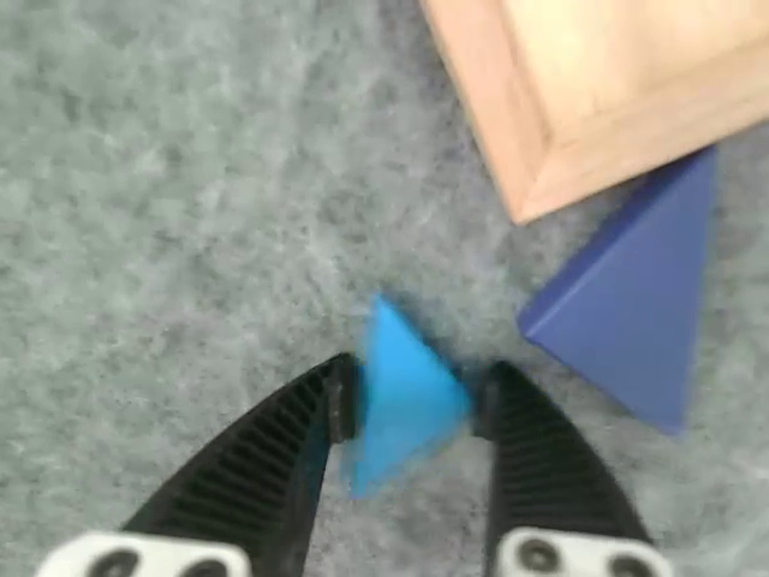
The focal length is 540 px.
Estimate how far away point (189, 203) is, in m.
0.102
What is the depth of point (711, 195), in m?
0.100
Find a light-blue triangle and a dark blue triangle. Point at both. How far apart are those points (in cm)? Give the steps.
Light-blue triangle: pixel (415, 408), depth ≈ 11.8 cm
Dark blue triangle: pixel (615, 315), depth ≈ 10.9 cm
Offset across the image ≈ 4.4 cm
Depth offset = 11.8 - 10.9 = 0.9 cm
Straight-line distance = sqrt(offset across the image^2 + depth offset^2) = sqrt(4.4^2 + 0.9^2) = 4.5 cm
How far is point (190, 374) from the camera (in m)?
0.119
